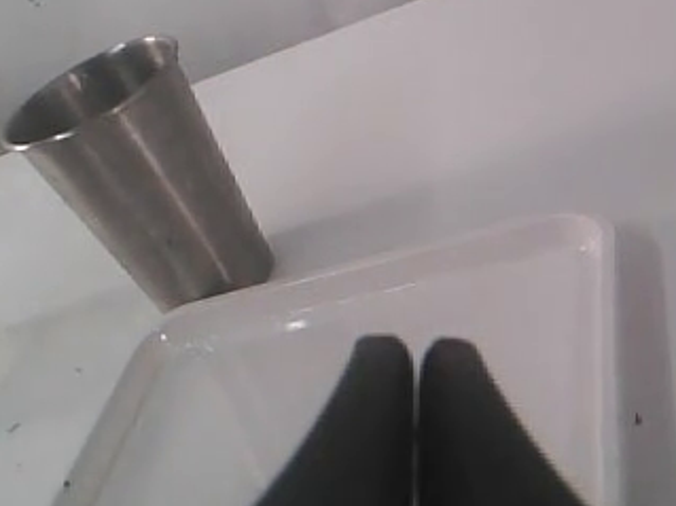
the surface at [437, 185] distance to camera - 525 millimeters
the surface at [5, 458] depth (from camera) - 510 millimeters
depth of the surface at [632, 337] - 376 millimeters
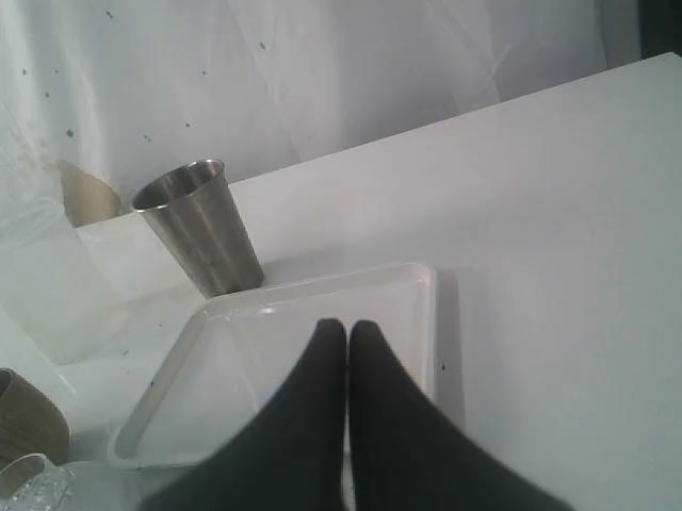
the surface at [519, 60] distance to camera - 724 millimeters
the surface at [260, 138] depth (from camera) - 821 millimeters
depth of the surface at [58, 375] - 516 millimeters
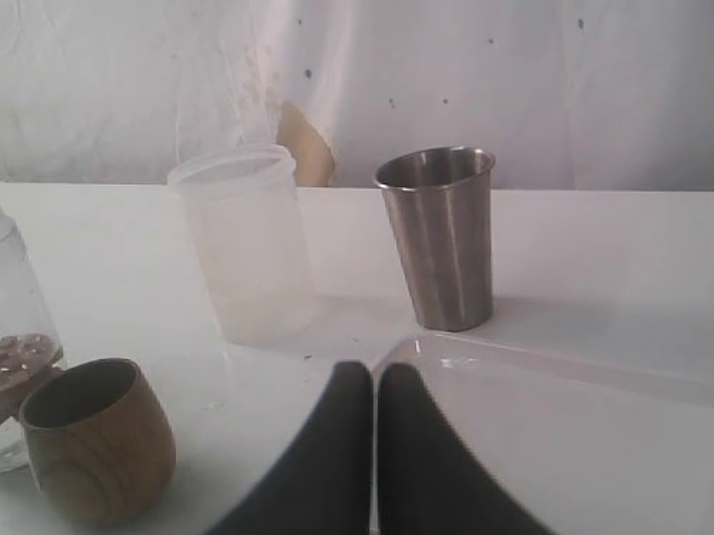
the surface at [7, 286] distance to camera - 452 millimeters
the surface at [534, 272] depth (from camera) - 600 millimeters
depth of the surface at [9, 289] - 453 millimeters
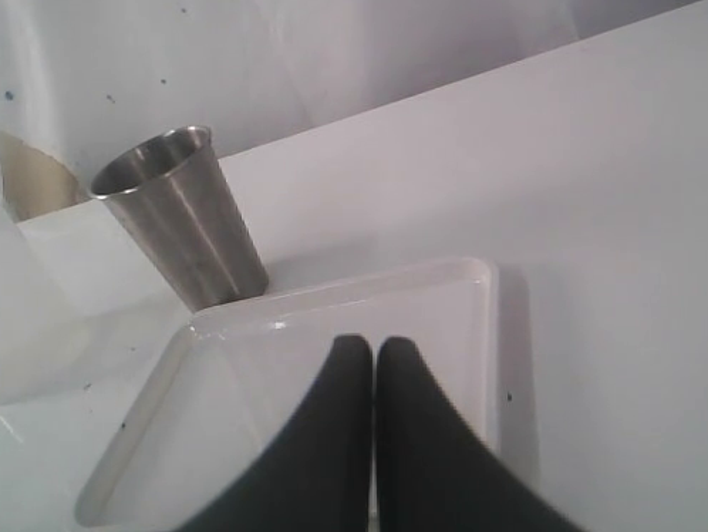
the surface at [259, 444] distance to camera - 391 millimeters
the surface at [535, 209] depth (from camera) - 472 millimeters
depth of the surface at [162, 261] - 483 millimeters
